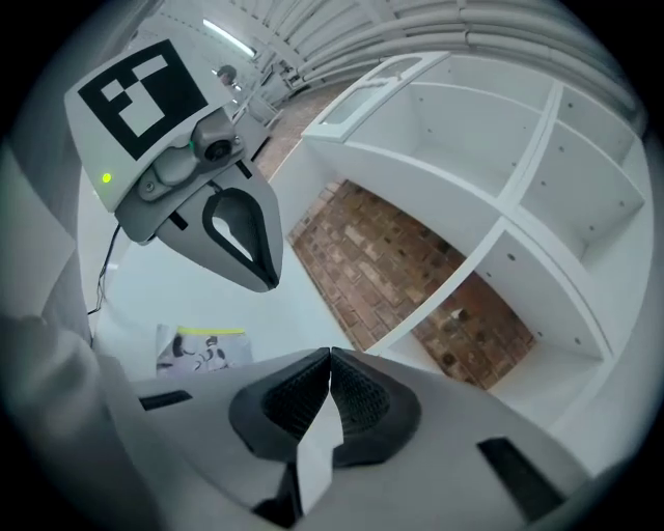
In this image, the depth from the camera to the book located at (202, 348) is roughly 9 in.
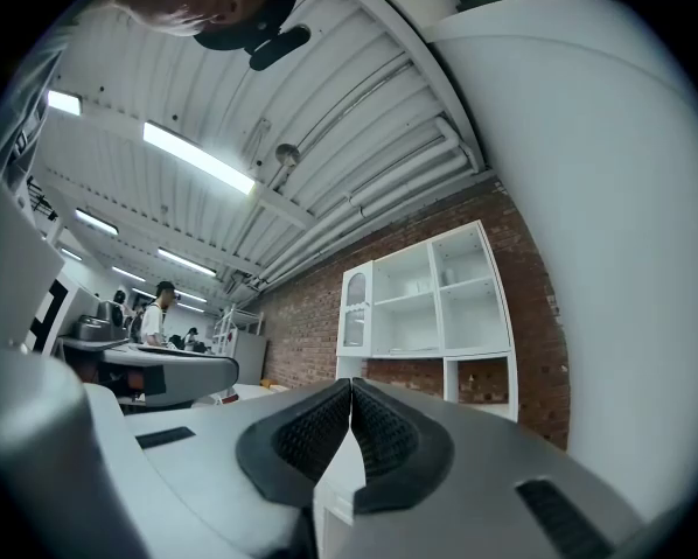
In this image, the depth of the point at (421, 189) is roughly 52 in.
